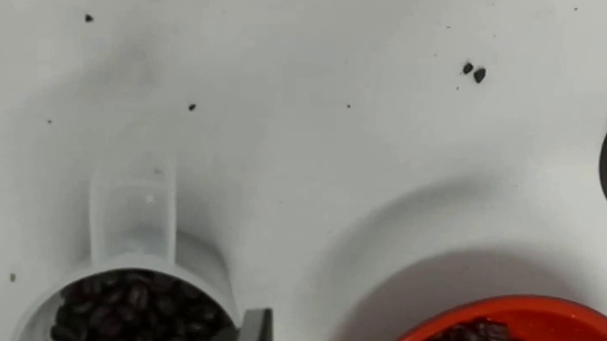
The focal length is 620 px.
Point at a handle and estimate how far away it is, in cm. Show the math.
Position in the image: (132, 190)
Endpoints: (89, 212), (175, 212)
Apparent span = 175 - 89 = 86 px
Real span: about 3.8 cm
Depth = focal length * real span / apparent span = 620 * 3.8 / 86 = 27.4 cm
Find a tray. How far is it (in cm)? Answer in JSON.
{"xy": [392, 194], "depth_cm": 29.8}
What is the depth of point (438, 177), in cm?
29.9
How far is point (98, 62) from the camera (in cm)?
26.2
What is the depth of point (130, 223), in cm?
28.3
